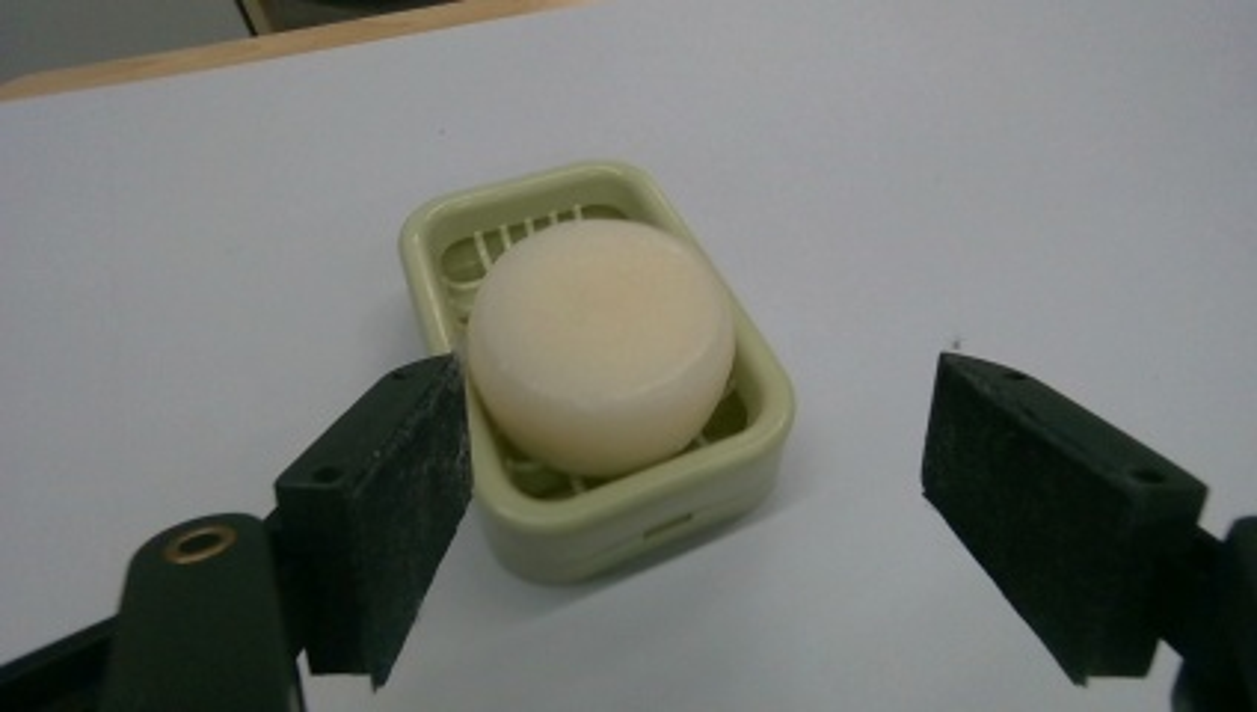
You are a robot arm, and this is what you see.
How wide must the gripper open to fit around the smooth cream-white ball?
around 6.6 cm

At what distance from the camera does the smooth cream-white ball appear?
around 15.4 cm

